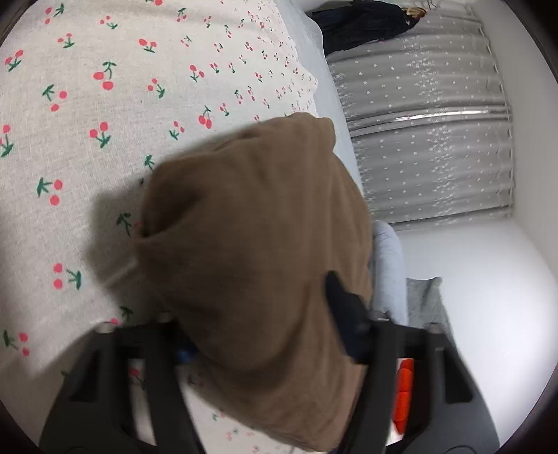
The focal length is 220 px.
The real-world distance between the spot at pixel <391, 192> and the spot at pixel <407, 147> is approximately 54 cm.
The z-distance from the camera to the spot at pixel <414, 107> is 156 cm.
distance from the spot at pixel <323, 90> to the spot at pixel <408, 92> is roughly 176 cm
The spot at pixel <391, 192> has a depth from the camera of 209 cm.
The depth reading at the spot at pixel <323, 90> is 60 cm.
